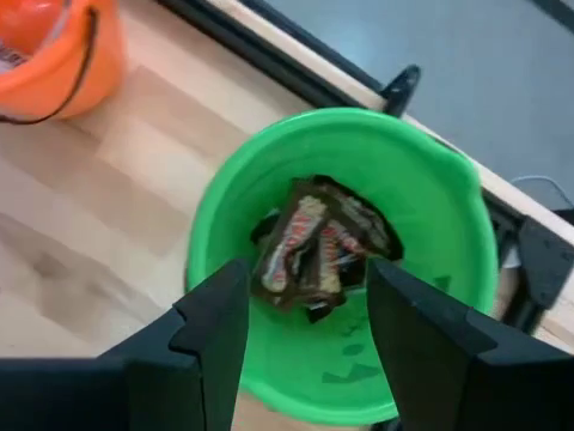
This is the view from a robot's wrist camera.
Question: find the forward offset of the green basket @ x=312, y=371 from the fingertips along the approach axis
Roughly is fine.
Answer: 4 in.

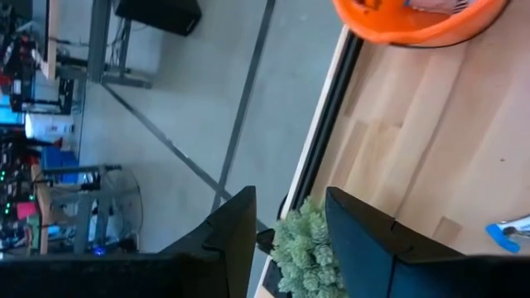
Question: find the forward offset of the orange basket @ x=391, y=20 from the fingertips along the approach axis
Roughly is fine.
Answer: 11 in.

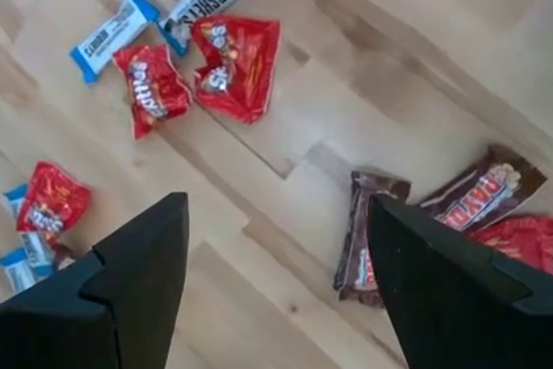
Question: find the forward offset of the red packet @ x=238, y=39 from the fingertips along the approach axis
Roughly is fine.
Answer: 9 in.

